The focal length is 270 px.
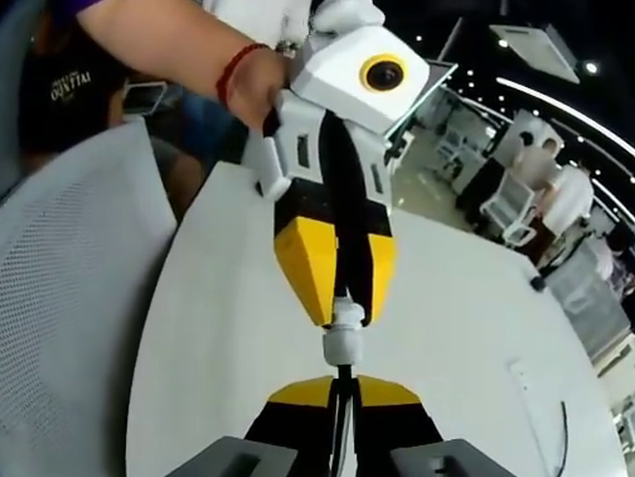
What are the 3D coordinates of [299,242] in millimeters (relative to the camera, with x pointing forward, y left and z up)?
(117, 8, -2)

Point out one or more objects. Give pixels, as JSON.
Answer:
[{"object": "dark shirt", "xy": [73, 88]}]

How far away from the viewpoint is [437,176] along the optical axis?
421.1cm

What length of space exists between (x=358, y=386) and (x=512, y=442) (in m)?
0.40

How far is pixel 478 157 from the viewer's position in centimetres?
359.7

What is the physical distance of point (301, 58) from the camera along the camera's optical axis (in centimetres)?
14.0

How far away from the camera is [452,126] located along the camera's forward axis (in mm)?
4315

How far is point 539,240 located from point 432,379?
9.287ft

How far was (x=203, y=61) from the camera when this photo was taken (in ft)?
0.61

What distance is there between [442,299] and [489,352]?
0.455ft

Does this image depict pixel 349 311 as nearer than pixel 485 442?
Yes

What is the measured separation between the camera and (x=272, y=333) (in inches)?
11.29

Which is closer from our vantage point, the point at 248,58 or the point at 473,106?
the point at 248,58

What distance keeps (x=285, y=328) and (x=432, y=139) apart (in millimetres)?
5068

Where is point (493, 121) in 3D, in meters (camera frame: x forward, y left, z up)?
(3.804, -3.179, 2.202)

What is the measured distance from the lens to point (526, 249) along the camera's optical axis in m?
2.22

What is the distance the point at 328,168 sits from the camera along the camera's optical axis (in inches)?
6.26
